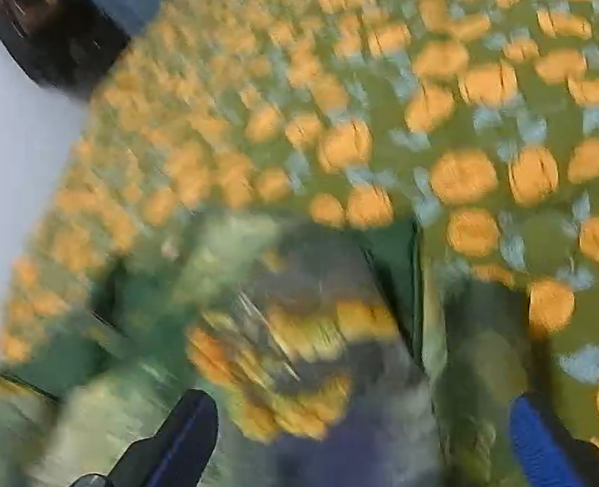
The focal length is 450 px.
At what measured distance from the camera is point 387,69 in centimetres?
35.6

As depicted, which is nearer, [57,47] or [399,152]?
[399,152]

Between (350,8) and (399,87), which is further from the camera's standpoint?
(350,8)

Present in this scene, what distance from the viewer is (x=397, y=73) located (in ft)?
1.128

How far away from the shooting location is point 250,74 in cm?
50.7

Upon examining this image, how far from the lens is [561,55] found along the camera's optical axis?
253 millimetres

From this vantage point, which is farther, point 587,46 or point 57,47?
point 57,47

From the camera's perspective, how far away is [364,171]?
30.1 centimetres

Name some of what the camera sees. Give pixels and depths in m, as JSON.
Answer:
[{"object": "dark bag", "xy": [30, 3], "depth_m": 1.631}]

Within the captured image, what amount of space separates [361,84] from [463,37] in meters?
0.098

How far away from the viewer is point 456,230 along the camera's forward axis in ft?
0.758

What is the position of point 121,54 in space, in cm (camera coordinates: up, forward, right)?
(102.9, 213.9, -99.3)

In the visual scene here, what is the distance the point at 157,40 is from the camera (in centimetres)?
98.0

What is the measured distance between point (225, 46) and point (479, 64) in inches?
18.10

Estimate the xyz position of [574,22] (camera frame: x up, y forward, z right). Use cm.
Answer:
(17.9, 26.5, 20.5)

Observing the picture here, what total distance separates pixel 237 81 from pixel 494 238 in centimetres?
40.4

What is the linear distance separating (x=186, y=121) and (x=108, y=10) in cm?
232.4

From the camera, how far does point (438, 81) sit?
0.310m
